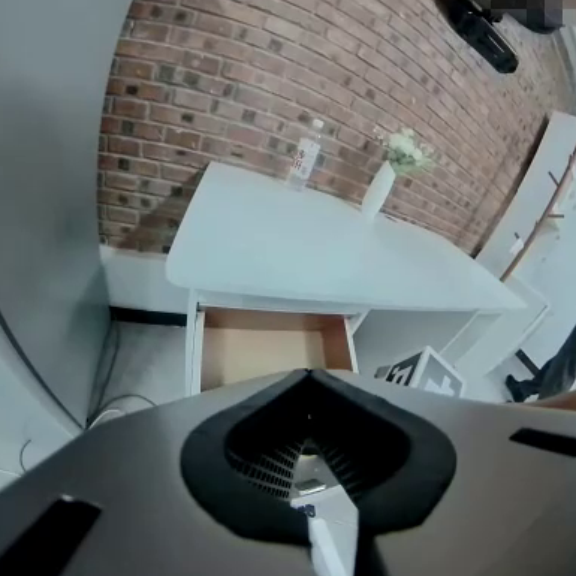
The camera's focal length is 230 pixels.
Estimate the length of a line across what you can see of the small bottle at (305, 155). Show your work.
Physical span ≈ 21.6 cm
Edges: (294, 187), (319, 119)
Span in pixels = √((319 − 294)² + (187 − 119)²) = 72 px
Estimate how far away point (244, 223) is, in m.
0.37
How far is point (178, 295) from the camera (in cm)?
87.5
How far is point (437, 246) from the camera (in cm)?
89.0
